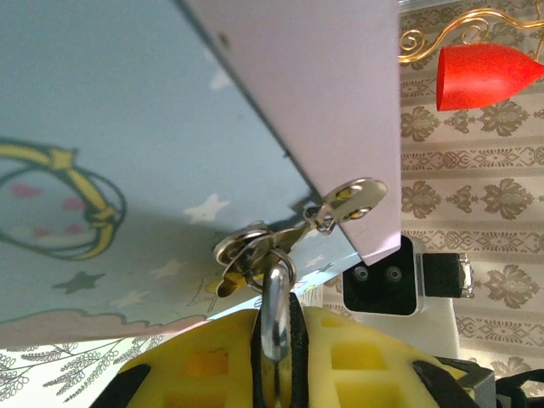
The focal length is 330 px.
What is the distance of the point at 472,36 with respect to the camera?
0.595m

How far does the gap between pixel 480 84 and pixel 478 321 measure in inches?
14.45

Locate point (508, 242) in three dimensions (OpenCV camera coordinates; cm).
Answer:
(37.8, 6.2, 52.9)

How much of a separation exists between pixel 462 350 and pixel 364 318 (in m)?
0.452

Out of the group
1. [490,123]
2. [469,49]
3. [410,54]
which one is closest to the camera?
[469,49]

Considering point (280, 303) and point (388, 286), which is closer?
point (280, 303)

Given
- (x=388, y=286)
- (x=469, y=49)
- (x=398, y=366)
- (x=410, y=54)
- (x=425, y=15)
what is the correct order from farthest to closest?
(x=425, y=15) → (x=410, y=54) → (x=469, y=49) → (x=388, y=286) → (x=398, y=366)

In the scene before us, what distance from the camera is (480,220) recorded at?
548 millimetres

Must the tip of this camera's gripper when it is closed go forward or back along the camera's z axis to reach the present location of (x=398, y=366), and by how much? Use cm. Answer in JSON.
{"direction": "back", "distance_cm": 3.2}

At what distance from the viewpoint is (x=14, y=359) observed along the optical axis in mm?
119

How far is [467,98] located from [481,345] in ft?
1.264

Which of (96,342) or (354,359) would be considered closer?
(354,359)

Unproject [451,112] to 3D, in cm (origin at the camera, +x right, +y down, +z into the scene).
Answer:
(31.7, -16.5, 58.9)

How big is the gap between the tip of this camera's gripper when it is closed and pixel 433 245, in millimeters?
548

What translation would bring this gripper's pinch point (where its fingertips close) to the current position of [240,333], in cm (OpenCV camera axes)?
(-1.0, -0.5, -1.7)

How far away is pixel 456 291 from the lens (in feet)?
0.544

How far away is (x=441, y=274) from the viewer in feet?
0.551

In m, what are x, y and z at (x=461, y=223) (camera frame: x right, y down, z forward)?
(0.317, 0.031, 0.557)

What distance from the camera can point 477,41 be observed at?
591 millimetres

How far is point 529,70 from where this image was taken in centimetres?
38.7

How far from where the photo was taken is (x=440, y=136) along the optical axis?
590 mm

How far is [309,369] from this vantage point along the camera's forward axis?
0.206ft

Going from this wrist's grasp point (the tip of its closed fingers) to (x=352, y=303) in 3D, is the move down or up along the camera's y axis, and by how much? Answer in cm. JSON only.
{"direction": "down", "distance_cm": 2.2}

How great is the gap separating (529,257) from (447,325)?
1.524 feet

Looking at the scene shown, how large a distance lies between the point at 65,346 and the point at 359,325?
4.93 inches

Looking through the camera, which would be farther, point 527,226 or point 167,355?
point 527,226

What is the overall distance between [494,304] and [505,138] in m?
0.276
